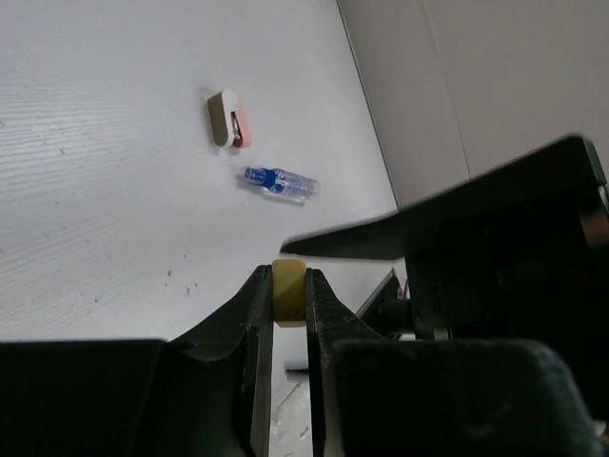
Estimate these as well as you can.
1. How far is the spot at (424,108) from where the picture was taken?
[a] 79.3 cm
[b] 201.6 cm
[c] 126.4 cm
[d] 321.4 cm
a
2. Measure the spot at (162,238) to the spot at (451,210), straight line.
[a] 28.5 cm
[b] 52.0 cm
a
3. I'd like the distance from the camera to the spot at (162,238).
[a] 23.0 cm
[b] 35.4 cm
b
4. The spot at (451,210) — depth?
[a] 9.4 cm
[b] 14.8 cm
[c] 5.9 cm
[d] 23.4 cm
b
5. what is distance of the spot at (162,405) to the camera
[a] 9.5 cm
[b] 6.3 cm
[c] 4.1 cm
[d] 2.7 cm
c
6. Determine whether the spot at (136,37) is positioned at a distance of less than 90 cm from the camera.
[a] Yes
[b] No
a
